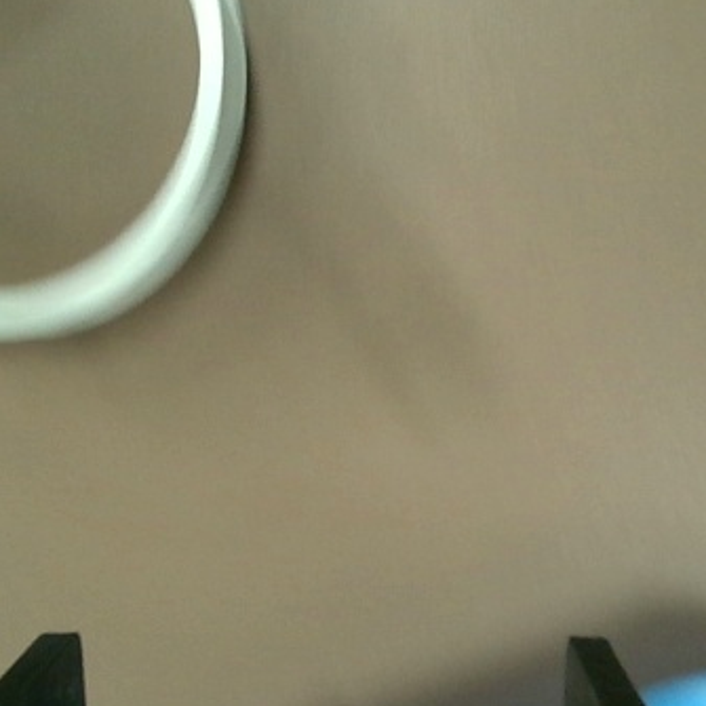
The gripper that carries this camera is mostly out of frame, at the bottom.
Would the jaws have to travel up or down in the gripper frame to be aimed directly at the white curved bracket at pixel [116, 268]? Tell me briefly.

Move up.

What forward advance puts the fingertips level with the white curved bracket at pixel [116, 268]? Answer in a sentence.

The forward offset of the white curved bracket at pixel [116, 268] from the gripper's fingertips along the gripper's pointing direction is 9.3 centimetres.

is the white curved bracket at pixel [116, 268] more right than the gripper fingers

no

